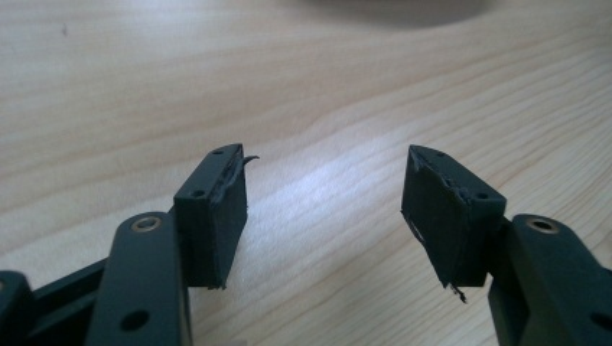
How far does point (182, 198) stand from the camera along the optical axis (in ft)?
0.233

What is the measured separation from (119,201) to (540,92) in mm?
260

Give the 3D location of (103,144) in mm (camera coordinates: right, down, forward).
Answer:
(-77, -11, 118)

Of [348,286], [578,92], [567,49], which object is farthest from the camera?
[567,49]

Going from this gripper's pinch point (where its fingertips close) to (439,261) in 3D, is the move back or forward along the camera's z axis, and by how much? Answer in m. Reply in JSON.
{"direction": "back", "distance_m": 0.025}

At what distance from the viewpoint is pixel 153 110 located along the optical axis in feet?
0.430

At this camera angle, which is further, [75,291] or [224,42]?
[224,42]

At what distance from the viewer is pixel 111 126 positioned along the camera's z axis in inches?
4.84

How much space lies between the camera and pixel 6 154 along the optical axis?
0.354ft

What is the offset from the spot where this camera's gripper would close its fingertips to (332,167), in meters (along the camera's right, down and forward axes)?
(0.007, 0.002, 0.032)

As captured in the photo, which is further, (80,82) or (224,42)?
(224,42)

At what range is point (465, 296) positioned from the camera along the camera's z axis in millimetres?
125

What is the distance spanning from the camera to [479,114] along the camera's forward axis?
186 millimetres

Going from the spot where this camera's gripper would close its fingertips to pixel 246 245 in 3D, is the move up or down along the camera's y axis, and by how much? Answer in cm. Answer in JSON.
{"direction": "down", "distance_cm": 3.1}

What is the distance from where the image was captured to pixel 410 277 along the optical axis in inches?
4.87

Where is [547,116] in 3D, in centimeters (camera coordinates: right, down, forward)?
(15.9, -3.8, 20.4)

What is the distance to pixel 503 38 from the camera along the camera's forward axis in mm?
241

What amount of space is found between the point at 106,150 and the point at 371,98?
12.6cm

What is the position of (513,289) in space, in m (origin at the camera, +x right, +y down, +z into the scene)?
(0.045, 0.025, 0.067)

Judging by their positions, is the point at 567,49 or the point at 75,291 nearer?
the point at 75,291

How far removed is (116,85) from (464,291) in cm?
16.8

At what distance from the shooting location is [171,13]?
161mm

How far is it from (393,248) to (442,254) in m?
0.048

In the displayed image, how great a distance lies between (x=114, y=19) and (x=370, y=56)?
136 mm

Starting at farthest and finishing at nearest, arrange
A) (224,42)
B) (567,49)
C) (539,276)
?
1. (567,49)
2. (224,42)
3. (539,276)

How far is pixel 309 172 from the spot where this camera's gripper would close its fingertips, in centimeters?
2.8

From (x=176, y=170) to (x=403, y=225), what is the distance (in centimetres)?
9.6
